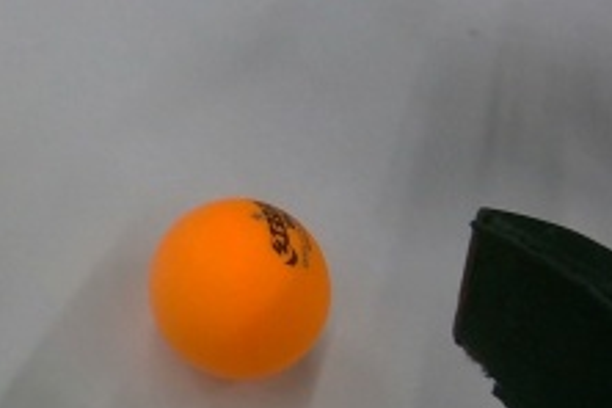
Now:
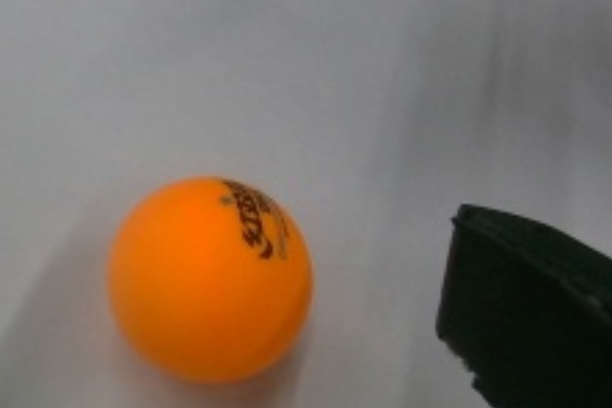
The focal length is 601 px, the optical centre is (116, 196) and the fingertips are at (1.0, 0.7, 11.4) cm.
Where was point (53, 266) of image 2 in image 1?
[93, 276]
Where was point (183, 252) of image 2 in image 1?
[219, 258]
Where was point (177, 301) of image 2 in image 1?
[214, 300]
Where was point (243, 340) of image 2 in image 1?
[271, 336]
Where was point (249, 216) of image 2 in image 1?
[277, 230]
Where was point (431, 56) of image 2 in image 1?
[436, 108]
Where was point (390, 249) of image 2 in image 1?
[399, 273]
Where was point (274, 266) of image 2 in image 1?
[298, 272]
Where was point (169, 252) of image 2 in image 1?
[207, 257]
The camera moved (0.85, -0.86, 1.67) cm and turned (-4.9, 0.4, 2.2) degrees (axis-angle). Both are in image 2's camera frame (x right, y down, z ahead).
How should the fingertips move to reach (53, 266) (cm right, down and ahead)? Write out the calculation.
Same point in image 1: (93, 276)
Lens distortion: small
Without the rotation = (93, 276) rotated by (4.9, -0.4, -2.2) degrees = (91, 225)
Parallax in y = 225 - 266 = -41 px
Pixels from centre = 225 - 196 = 29 px
Depth = (focal length · move down - pixels from centre · move ahead) / parallax = (601 · (-0.86) - 29 · 1.67) / (-41) = (-516.86 - 48.43) / (-41) = -565.29 / (-41) = 13.8 cm
Right of the camera = (x - centre x) · depth / focal length = (53 - 116) · 13.8 / 601 = -1.4 cm
Down from the camera = (y - centre y) · depth / focal length = (266 - 196) · 13.8 / 601 = 1.6 cm
From the fingertips = (right, down, depth) - fingertips = (-1.4, 1.6, 13.8) - (1.0, 0.7, 11.4) = (-2.4, 0.9, 2.4) cm
Between the fingers? no
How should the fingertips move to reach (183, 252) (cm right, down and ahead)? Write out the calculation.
Same point in image 1: (219, 258)
Lens distortion: small
Without the rotation = (219, 258) rotated by (4.9, -0.4, -2.2) degrees = (216, 202)
Parallax in y = 202 - 252 = -50 px
Pixels from centre = 202 - 196 = 6 px
Depth = (focal length · move down - pixels from centre · move ahead) / parallax = (601 · (-0.86) - 6 · 1.67) / (-50) = (-516.86 - 10.02) / (-50) = -526.88 / (-50) = 10.5 cm
Right of the camera = (x - centre x) · depth / focal length = (183 - 116) · 10.5 / 601 = 1.2 cm
Down from the camera = (y - centre y) · depth / focal length = (252 - 196) · 10.5 / 601 = 1.0 cm
From the fingertips = (right, down, depth) - fingertips = (1.2, 1.0, 10.5) - (1.0, 0.7, 11.4) = (0.2, 0.3, -0.9) cm
Between the fingers? yes
